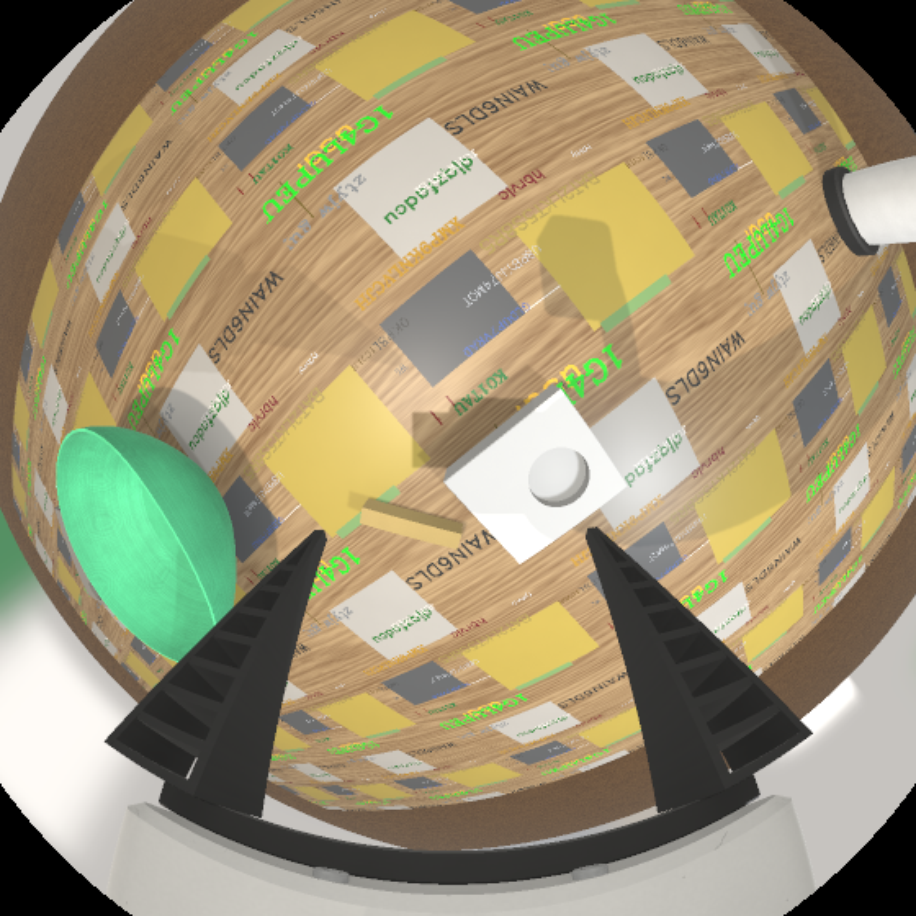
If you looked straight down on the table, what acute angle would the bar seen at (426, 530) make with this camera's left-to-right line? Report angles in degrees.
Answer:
15
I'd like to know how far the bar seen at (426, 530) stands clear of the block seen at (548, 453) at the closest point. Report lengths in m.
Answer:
0.017
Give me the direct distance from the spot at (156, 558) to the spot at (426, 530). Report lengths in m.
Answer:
0.275
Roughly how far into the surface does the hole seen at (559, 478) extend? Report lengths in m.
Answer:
0.008
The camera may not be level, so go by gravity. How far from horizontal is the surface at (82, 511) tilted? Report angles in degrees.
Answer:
74
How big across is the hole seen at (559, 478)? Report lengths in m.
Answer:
0.035
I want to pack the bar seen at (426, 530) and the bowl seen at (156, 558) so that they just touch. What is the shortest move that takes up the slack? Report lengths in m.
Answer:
0.094
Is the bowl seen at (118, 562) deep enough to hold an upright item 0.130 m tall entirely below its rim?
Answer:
nope
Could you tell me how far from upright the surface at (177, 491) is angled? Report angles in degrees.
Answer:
16
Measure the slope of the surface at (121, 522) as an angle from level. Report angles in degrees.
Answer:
58
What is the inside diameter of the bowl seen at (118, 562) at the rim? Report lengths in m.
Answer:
0.191
